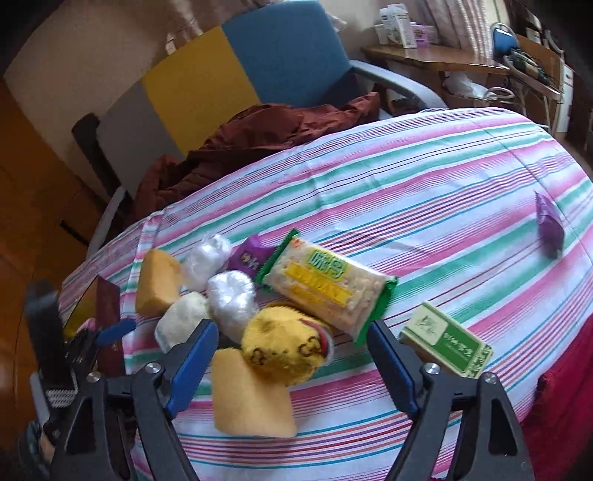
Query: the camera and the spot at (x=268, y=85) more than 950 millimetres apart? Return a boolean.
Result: False
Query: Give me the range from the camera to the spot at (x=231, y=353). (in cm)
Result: 15.1
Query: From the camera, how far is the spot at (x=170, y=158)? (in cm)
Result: 51.9
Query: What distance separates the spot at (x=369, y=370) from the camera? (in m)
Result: 0.157
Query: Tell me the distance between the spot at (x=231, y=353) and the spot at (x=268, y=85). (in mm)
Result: 840
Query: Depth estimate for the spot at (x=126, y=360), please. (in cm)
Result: 24.9
